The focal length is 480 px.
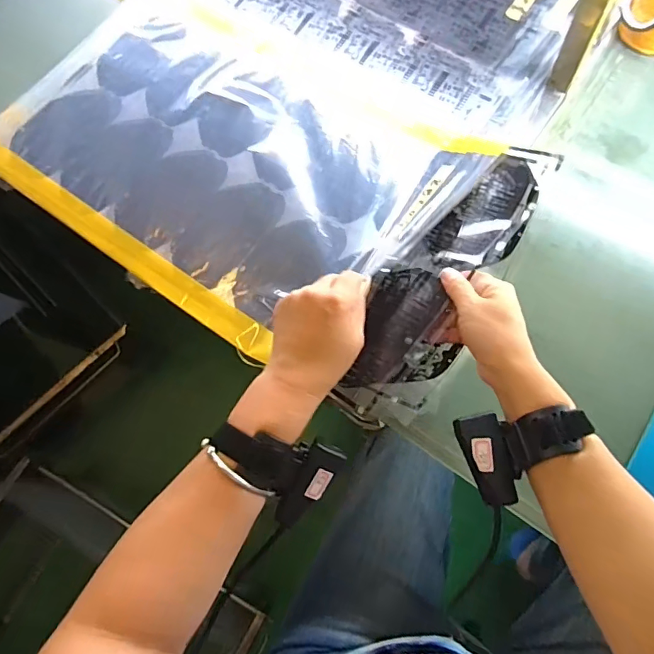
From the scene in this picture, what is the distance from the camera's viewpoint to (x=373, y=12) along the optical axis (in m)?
0.63

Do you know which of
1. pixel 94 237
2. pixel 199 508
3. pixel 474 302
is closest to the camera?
pixel 199 508

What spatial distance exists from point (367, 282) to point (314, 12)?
0.44 m

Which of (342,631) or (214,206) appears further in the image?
(214,206)

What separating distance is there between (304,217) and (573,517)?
403 millimetres

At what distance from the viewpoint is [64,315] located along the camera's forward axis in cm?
113.7

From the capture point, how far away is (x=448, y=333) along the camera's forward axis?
476mm

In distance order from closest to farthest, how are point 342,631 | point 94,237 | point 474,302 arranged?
1. point 474,302
2. point 342,631
3. point 94,237

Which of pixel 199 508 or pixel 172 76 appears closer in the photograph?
pixel 199 508

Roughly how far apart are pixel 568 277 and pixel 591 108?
235mm

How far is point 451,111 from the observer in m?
0.57

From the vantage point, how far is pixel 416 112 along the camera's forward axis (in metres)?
0.57

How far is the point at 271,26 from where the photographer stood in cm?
64.7

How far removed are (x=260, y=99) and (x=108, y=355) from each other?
0.73 meters

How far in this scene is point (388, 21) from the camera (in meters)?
0.62

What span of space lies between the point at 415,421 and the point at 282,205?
293mm

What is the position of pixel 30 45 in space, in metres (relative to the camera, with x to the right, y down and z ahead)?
(-0.420, -0.408, 0.718)

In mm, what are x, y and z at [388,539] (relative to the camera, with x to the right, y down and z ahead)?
(75, 247, 567)

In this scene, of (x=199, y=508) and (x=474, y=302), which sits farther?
(x=474, y=302)

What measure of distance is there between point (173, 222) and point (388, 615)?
1.647 feet

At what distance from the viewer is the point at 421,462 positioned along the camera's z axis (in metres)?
0.61

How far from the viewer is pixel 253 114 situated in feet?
1.98

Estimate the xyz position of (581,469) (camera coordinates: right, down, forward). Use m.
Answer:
(0.181, 0.100, 0.325)
